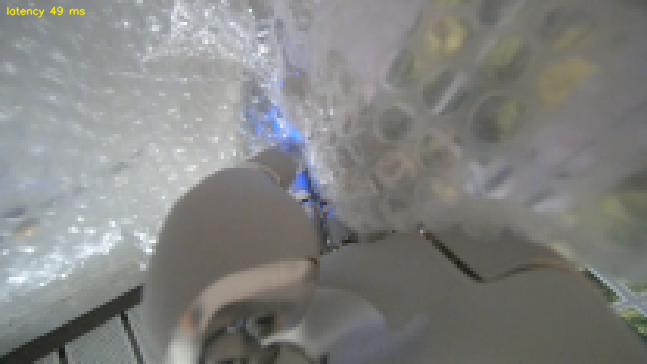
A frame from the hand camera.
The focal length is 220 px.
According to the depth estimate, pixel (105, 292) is 1.032 metres from the camera.
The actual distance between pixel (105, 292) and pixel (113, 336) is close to 0.183 metres.
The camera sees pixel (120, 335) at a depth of 1.032 metres.
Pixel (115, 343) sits 1.010 metres from the camera.
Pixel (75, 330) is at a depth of 0.994 metres.
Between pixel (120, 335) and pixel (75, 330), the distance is 0.177 metres.
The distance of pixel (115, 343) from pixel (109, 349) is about 0.025 metres.
